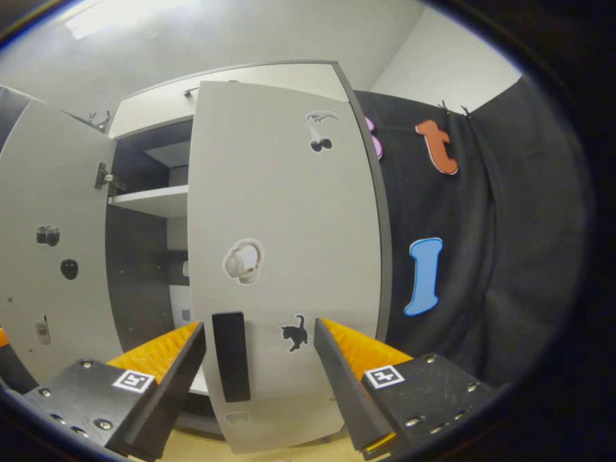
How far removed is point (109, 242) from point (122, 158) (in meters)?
0.212

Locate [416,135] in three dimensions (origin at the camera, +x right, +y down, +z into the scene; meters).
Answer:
(0.441, -0.399, 0.691)

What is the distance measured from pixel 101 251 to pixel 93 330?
0.176 metres

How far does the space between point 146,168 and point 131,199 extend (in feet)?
0.561

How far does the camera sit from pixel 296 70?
326 mm

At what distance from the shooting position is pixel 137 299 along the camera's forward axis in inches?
14.53

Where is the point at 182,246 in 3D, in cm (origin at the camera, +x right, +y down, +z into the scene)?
(-36.2, 5.4, 54.6)

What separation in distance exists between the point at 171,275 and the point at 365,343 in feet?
2.037

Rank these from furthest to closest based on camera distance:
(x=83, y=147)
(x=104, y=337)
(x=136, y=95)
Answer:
(x=136, y=95)
(x=104, y=337)
(x=83, y=147)

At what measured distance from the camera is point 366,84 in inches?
57.73

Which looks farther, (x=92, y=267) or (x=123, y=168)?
(x=123, y=168)

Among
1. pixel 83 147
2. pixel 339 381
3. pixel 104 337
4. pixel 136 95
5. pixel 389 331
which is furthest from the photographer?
pixel 389 331

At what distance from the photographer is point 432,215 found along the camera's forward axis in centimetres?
67.7

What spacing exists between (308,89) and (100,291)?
1.911 ft

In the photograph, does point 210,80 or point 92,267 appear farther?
point 210,80

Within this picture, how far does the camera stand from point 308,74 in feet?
1.077

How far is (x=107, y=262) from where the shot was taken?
0.275m

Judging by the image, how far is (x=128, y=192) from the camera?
0.342 meters

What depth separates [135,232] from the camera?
38.4cm

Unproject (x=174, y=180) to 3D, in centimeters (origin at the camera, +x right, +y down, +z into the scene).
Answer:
(-39.6, -17.8, 54.1)

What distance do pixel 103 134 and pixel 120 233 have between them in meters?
0.248

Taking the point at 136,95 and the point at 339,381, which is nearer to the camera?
the point at 339,381

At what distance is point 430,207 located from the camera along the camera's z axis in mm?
678
